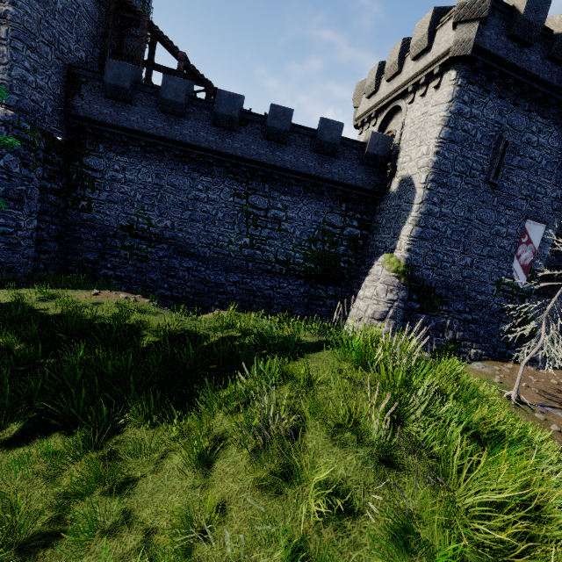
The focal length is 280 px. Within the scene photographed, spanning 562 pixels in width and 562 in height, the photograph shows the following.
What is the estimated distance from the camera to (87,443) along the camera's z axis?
508cm

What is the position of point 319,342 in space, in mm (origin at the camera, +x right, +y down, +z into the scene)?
(1071, 1735, 7875)

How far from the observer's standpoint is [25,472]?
15.7 ft

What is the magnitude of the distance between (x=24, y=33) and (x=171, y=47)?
24.1 feet

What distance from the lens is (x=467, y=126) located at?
1412cm

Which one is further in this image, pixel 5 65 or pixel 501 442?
pixel 5 65

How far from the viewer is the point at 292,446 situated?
455cm

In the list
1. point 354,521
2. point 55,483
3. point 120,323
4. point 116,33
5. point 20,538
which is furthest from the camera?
point 116,33

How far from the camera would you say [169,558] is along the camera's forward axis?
11.6ft

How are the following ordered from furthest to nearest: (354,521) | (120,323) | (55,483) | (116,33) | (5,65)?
1. (116,33)
2. (5,65)
3. (120,323)
4. (55,483)
5. (354,521)

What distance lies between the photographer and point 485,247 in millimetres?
15797

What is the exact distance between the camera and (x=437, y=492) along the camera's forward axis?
12.4ft

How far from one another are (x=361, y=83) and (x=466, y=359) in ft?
69.8

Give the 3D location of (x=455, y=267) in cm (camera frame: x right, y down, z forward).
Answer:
(969, -76, 1562)

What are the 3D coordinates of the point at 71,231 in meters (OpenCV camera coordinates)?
(-12.74, -3.02, 17.09)

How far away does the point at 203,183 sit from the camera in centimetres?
1725

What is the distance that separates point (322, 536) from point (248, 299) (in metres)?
14.6

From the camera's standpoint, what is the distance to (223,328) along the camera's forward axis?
10.5 m

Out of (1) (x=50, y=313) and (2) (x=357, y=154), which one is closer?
(1) (x=50, y=313)

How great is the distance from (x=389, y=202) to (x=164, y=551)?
57.0 ft

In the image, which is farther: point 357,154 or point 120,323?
point 357,154

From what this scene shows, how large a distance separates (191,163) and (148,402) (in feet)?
48.2

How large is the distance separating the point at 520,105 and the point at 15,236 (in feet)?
84.1
